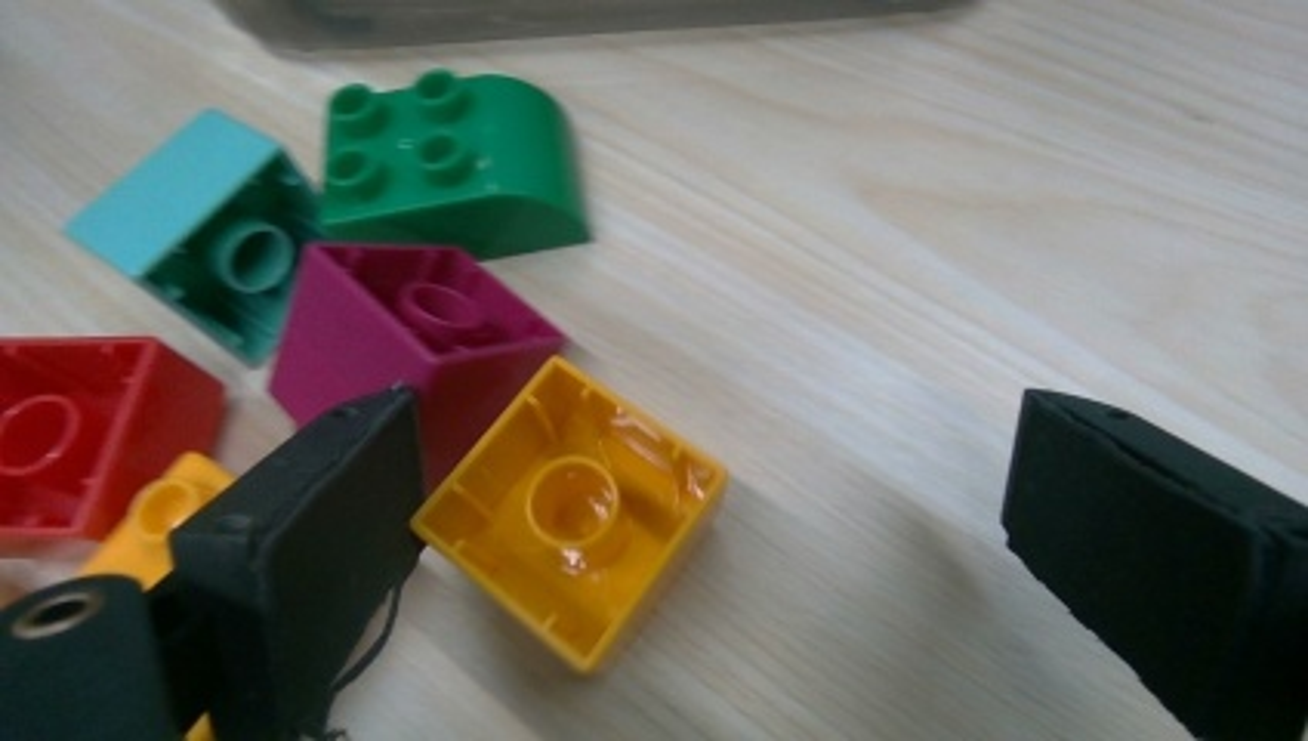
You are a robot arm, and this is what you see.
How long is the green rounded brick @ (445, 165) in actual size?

4.7 cm.

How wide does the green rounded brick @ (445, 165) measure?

3.1 cm.

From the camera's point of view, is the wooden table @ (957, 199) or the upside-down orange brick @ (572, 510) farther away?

The wooden table.

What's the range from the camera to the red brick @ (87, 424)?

10.4 cm.

